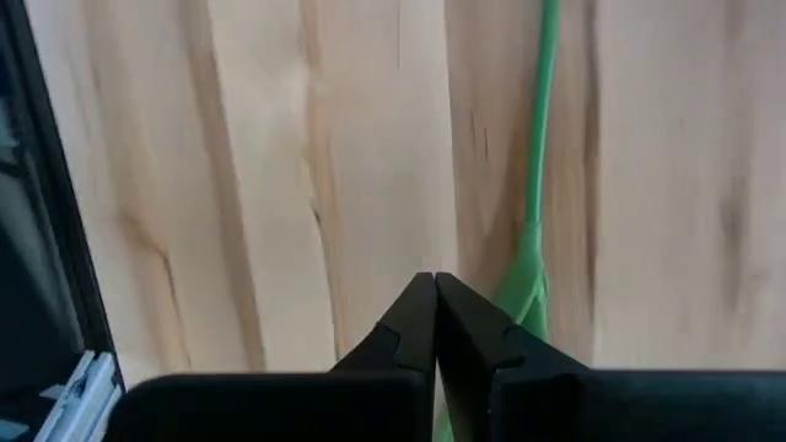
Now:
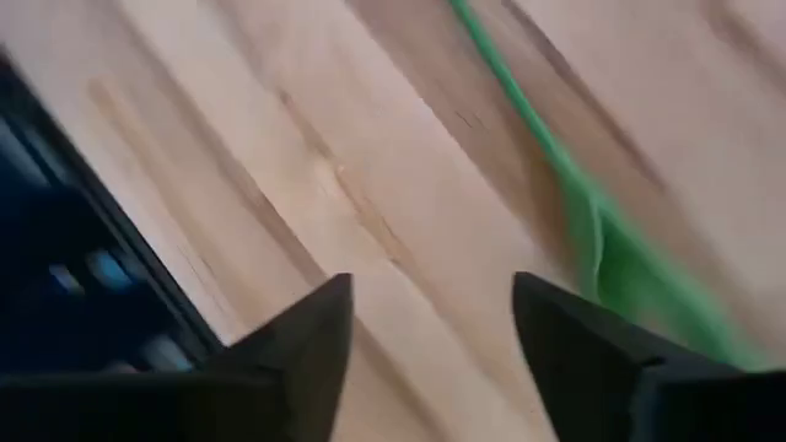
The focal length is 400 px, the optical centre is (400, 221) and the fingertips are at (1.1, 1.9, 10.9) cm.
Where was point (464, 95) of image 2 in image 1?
[491, 100]
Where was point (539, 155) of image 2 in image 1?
[518, 215]
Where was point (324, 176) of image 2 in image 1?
[297, 86]
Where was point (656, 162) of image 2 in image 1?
[599, 288]
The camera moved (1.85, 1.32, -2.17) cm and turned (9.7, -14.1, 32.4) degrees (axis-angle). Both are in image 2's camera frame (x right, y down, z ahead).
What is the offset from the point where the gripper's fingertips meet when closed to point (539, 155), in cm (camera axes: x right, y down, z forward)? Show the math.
Same point in image 1: (518, 215)
Lens distortion: small
Corrected for the turn = (518, 215) rotated by (-9.7, 14.1, -32.4) degrees = (625, 184)
Shift in x = 625 - 539 = 86 px
Pixels from centre = 625 - 400 = 225 px
Depth = (focal length · move right - pixels from centre · move ahead) / shift = (400 · 1.85 - 225 · (-2.17)) / 86 = (740 - (-488.25)) / 86 = 1228.25 / 86 = 14.3 cm
Right of the camera = (x - centre x) · depth / focal length = (539 - 400) · 14.3 / 400 = 5.0 cm
Down from the camera = (y - centre y) · depth / focal length = (155 - 221) · 14.3 / 400 = -2.4 cm
Offset = (right, down, depth) - fingertips = (5.0, -2.4, 14.3) - (1.1, 1.9, 10.9) = (3.9, -4.3, 3.4) cm
Between the fingers? no
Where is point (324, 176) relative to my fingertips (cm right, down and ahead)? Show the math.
Same point in image 1: (297, 86)
Lens distortion: small
Corrected for the turn = (297, 86) rotated by (-9.7, 14.1, -32.4) degrees = (361, 203)
Shift in x = 361 - 324 = 37 px
Pixels from centre = 361 - 400 = -39 px
Depth = (focal length · move right - pixels from centre · move ahead) / shift = (400 · 1.85 - (-39) · (-2.17)) / 37 = (740 - 84.63) / 37 = 655.37 / 37 = 17.7 cm
Right of the camera = (x - centre x) · depth / focal length = (324 - 400) · 17.7 / 400 = -3.4 cm
Down from the camera = (y - centre y) · depth / focal length = (176 - 221) · 17.7 / 400 = -2.0 cm
Offset = (right, down, depth) - fingertips = (-3.4, -2.0, 17.7) - (1.1, 1.9, 10.9) = (-4.5, -3.9, 6.8) cm
Between the fingers? no
